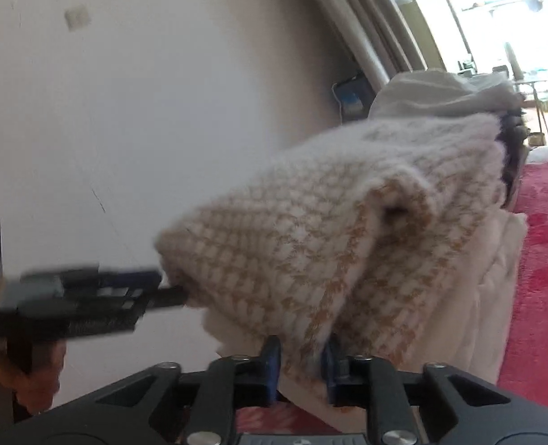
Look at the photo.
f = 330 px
Not the pixel distance, the real one: how far is the point at (162,327) from the point at (335,274)? around 95.5 cm
Which is the more faraway one, the point at (439,175) or the point at (162,327)? the point at (162,327)
i need the depth for the point at (543,286) around 27.1 cm
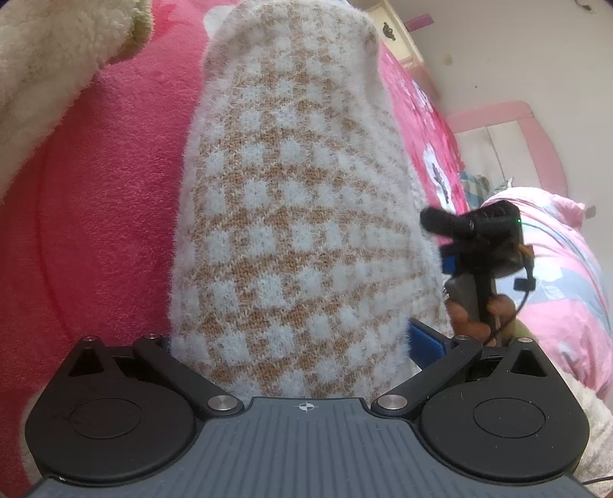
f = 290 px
Not the pixel distance, the real one: how far is the point at (402,23) from the point at (438,394)? around 167.8 cm
Which is the more faraway one, the point at (220,375) or the point at (507,383)? the point at (220,375)
i need the depth for the point at (447,385) around 7.0 cm
